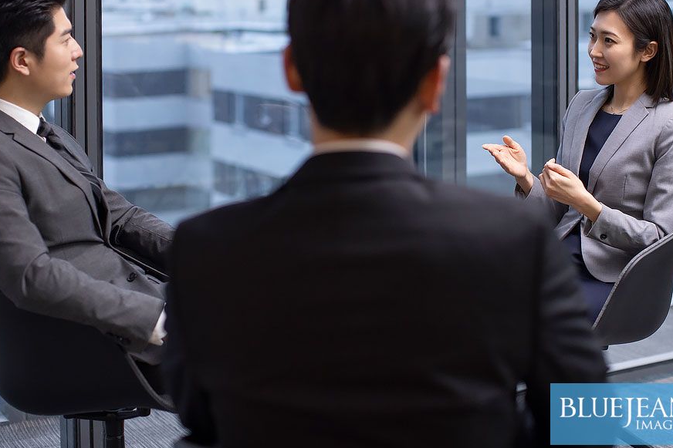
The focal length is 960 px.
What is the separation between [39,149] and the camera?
2.16 m

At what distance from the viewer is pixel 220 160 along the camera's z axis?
3.64 meters

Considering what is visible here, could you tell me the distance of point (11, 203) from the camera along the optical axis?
202cm

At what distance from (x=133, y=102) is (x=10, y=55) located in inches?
47.8

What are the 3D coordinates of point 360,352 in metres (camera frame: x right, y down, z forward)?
(0.03, 0.14, 1.05)

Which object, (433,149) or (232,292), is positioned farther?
(433,149)

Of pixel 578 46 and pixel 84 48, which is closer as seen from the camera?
pixel 84 48

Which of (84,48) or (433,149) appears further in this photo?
(433,149)

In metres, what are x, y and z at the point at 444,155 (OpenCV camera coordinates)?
(0.40, -0.25, 3.48)

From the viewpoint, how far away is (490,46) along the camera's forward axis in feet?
11.5

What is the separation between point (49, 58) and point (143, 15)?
119cm

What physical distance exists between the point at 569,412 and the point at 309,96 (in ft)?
1.61

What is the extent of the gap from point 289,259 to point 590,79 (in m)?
2.81

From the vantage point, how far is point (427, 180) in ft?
3.60

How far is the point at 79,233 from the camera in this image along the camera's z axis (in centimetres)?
223

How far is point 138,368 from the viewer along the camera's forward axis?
7.02ft

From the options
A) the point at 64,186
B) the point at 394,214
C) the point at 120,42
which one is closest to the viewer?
the point at 394,214

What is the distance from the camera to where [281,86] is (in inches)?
143

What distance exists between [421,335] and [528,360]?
0.15 meters

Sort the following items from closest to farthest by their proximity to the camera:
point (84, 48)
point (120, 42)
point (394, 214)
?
1. point (394, 214)
2. point (84, 48)
3. point (120, 42)

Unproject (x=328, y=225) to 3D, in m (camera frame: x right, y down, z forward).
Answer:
(-0.01, 0.00, 1.06)

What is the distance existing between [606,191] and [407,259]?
1.70 meters

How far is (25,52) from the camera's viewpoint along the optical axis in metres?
2.19
